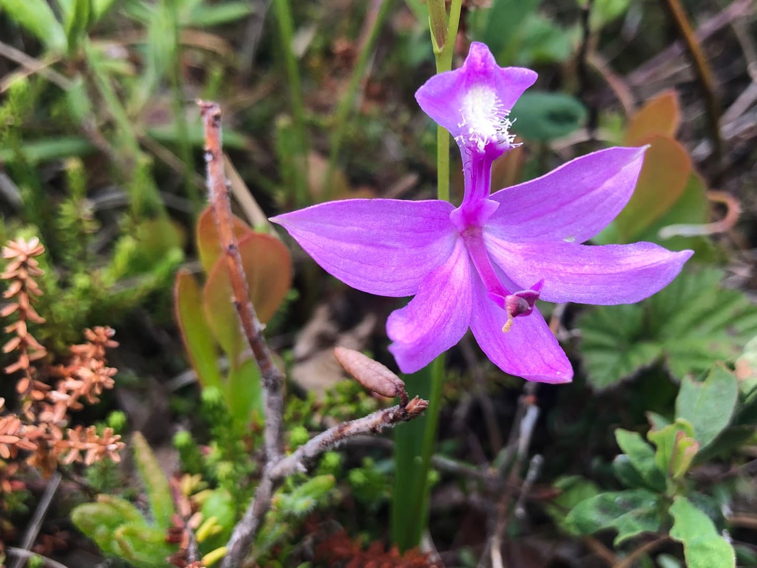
### Camera-to-dried twig located at (240, 282) range in centimetres?
9.8 cm.

### Let me know the depth of point (693, 358). Answer in centimetres.
12.2 cm.

### Which is the closer of the two, the purple orchid flower or the serrated leaf located at (667, 330)?
The purple orchid flower.

### what is distance of the brown seed pod to the camera
Answer in centimetres.
8.3 cm.

### Work out how far the reddish green leaf located at (260, 285) is from the camera's viewpoint. Answer in centimetres.
11.3 cm.

### Let me know the depth of the orchid petal located at (589, 269). Answer in centimetres.
9.3 cm.

### Estimate depth: point (545, 360). Answer in centimetres.
8.9 cm.

